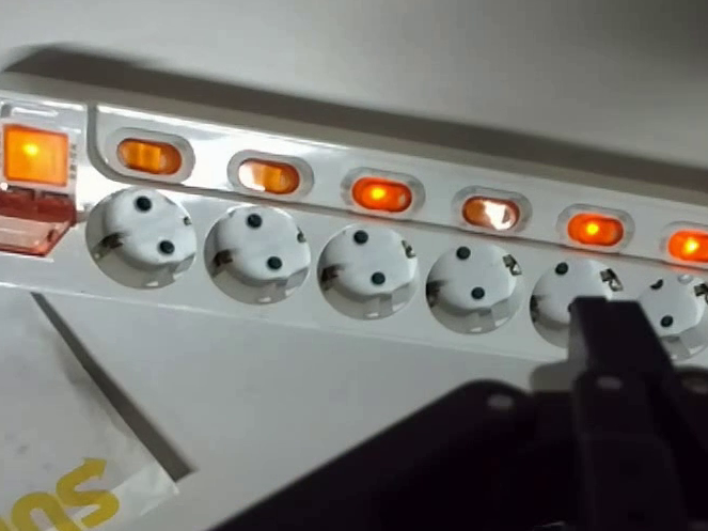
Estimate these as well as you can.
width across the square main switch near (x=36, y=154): 0.023 m
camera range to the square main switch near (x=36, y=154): 0.280 m
